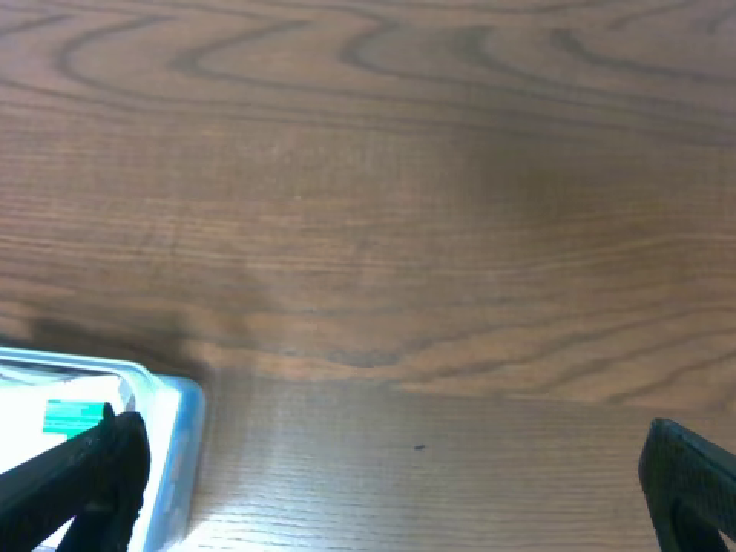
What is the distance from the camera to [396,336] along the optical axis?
1.123 ft

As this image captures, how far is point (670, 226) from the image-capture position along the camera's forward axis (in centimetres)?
33.8

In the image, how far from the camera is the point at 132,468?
0.09 m

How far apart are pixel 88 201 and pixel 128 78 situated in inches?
4.15

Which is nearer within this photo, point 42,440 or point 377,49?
point 42,440

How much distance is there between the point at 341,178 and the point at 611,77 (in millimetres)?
219

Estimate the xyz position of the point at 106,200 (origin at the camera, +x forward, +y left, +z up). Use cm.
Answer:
(38.6, 19.8, 5.8)

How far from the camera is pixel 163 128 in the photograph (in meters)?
0.40

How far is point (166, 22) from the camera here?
16.31 inches

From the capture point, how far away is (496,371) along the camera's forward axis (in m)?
0.33

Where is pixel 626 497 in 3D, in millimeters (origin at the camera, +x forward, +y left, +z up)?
(305, -164, -141)

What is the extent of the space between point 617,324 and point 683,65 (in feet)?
0.69

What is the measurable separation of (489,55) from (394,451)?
301mm

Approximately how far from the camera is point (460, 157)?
36.5cm

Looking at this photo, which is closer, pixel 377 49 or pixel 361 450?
pixel 361 450

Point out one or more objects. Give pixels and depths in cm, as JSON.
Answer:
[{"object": "container", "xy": [178, 422], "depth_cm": 31.8}]

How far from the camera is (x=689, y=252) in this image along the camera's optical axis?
33.3cm

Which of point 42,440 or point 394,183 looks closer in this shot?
point 42,440
